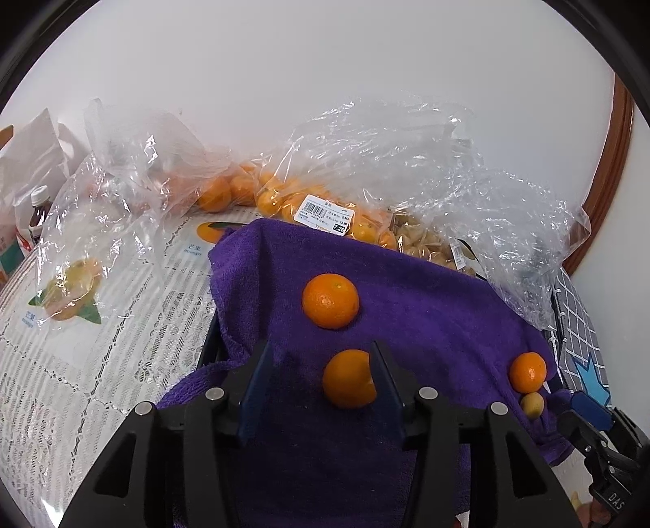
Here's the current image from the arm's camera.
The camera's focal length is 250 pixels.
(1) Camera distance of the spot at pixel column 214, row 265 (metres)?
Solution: 0.167 metres
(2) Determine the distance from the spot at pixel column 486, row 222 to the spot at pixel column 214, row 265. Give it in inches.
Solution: 12.3 inches
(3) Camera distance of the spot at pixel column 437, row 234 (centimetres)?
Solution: 27.7 centimetres
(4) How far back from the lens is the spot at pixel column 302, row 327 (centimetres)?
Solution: 17.2 centimetres
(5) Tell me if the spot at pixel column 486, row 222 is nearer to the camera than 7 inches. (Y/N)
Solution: N
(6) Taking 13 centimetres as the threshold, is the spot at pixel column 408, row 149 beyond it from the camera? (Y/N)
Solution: Y
